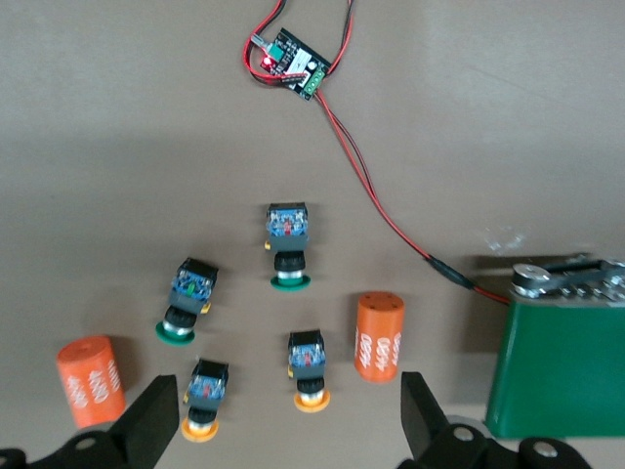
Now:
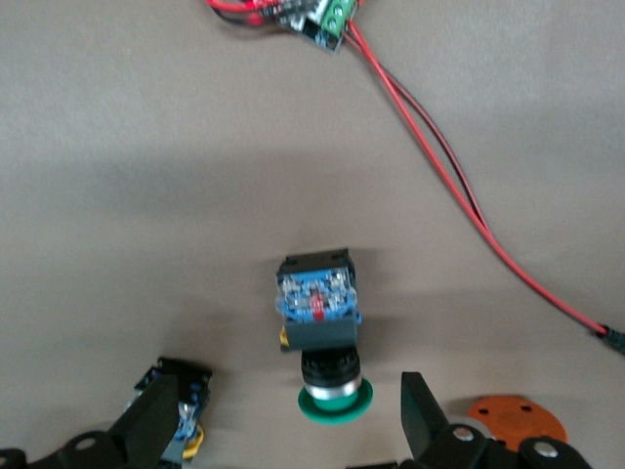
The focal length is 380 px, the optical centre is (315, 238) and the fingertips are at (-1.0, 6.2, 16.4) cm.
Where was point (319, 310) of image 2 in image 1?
[288, 230]
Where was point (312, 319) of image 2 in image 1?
[284, 234]
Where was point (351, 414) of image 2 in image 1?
[298, 287]
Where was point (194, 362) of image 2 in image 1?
[208, 262]
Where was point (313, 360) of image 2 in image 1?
[282, 257]
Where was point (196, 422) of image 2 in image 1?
[210, 293]
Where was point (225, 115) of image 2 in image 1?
[247, 124]
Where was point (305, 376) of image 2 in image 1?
[276, 266]
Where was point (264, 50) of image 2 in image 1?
[272, 94]
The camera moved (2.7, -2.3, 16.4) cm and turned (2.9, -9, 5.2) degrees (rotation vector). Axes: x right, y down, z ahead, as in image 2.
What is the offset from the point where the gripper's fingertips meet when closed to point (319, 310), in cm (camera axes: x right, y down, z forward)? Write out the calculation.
In image 1: (288, 230)
Lens distortion: small
Without the rotation = (288, 230) rotated by (-2.9, 9, -5.2) degrees = (348, 249)
Shift in y = 249 - 310 = -61 px
Pixels from centre = 249 - 238 = 11 px
Depth = (focal length * move down - pixels from centre * move ahead) / shift = (380 * (-2.3) - 11 * 16.4) / (-61) = (-874 - 180.4) / (-61) = -1054.4 / (-61) = 17.3 cm
Right of the camera = (x - centre x) * depth / focal length = (319 - 315) * 17.3 / 380 = 0.2 cm
Down from the camera = (y - centre y) * depth / focal length = (310 - 238) * 17.3 / 380 = 3.3 cm
Offset = (right, down, depth) - fingertips = (0.2, 3.3, 17.3) - (-1.0, 6.2, 16.4) = (1.2, -2.9, 0.9) cm
Between the fingers? no
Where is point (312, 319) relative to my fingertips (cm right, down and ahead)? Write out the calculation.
In image 1: (284, 234)
Lens distortion: small
Without the rotation = (284, 234) rotated by (-2.9, 9, -5.2) degrees = (344, 253)
Shift in y = 253 - 319 = -66 px
Pixels from centre = 253 - 238 = 15 px
Depth = (focal length * move down - pixels from centre * move ahead) / shift = (380 * (-2.3) - 15 * 16.4) / (-66) = (-874 - 246) / (-66) = -1120 / (-66) = 17.0 cm
Right of the camera = (x - centre x) * depth / focal length = (312 - 315) * 17.0 / 380 = -0.1 cm
Down from the camera = (y - centre y) * depth / focal length = (319 - 238) * 17.0 / 380 = 3.6 cm
Offset = (right, down, depth) - fingertips = (-0.1, 3.6, 17.0) - (-1.0, 6.2, 16.4) = (0.9, -2.6, 0.6) cm
Between the fingers? no
